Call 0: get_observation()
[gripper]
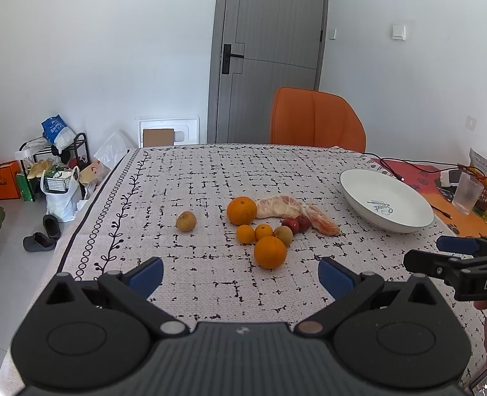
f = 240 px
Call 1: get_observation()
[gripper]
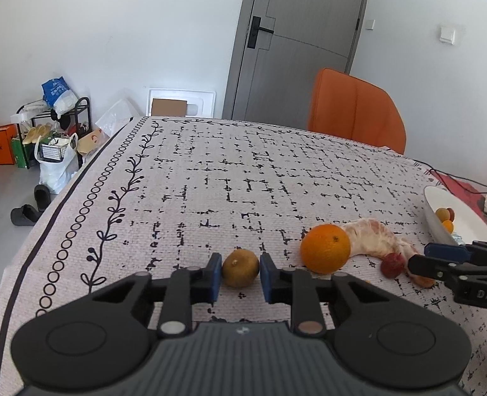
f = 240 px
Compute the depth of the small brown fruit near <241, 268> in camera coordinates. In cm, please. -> 13.8 centimetres
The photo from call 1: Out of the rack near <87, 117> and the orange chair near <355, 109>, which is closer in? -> the orange chair
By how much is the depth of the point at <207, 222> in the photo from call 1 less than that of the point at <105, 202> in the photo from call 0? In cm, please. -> 14.1 centimetres
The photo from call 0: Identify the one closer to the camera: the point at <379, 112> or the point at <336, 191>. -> the point at <336, 191>
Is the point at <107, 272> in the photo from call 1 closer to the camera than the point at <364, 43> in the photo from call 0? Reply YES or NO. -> YES
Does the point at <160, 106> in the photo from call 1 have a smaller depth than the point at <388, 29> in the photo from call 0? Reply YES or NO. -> NO
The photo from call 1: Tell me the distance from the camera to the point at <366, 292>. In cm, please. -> 7.5 centimetres
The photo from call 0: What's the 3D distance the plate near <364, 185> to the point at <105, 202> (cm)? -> 49.4 centimetres
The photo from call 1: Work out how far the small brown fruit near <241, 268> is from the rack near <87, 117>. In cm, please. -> 181.1 centimetres
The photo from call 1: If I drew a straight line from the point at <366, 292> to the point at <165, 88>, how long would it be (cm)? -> 166.6 centimetres
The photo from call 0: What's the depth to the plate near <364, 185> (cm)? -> 44.6 centimetres
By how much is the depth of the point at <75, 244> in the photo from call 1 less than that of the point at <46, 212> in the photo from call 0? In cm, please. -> 118.2 centimetres
